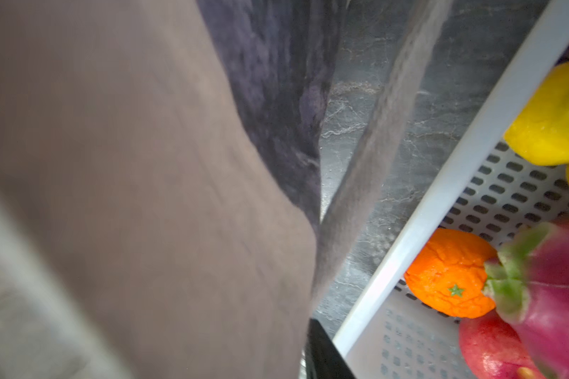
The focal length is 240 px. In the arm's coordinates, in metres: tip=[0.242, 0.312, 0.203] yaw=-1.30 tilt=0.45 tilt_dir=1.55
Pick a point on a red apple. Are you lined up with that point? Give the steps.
Red apple: at (498, 359)
Spot straight below the gripper: (329, 190)
Offset right in the image ≈ 0.145 m
Offset up in the image ≈ -0.094 m
Image right, in the arm's axes = (cos(yaw), sin(yaw)) = (cos(-1.30), sin(-1.30)) = (0.267, -0.964)
Image up, in the arm's axes = (-sin(yaw), cos(yaw)) = (0.964, 0.267)
Move = offset right × image right + offset up × image up = 0.145 × (0.267, -0.964) + (-0.094) × (0.964, 0.267) = (-0.052, -0.165) m
New position = tip + move = (0.242, 0.312) + (-0.052, -0.165) = (0.190, 0.147) m
Length of the move = √((-0.052)² + (-0.165)²) = 0.173 m
Lined up (within 0.02 m)? 0.173 ≥ 0.02, so no
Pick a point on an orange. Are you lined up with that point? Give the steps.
Orange: at (445, 276)
Spot straight below the gripper: (329, 190)
Offset right in the image ≈ 0.099 m
Offset up in the image ≈ -0.036 m
Image right, in the arm's axes = (cos(yaw), sin(yaw)) = (cos(-1.30), sin(-1.30)) = (0.267, -0.964)
Image up, in the arm's axes = (-sin(yaw), cos(yaw)) = (0.964, 0.267)
Move = offset right × image right + offset up × image up = 0.099 × (0.267, -0.964) + (-0.036) × (0.964, 0.267) = (-0.008, -0.105) m
New position = tip + move = (0.242, 0.312) + (-0.008, -0.105) = (0.234, 0.207) m
Length of the move = √((-0.008)² + (-0.105)²) = 0.105 m
Lined up (within 0.02 m)? 0.105 ≥ 0.02, so no
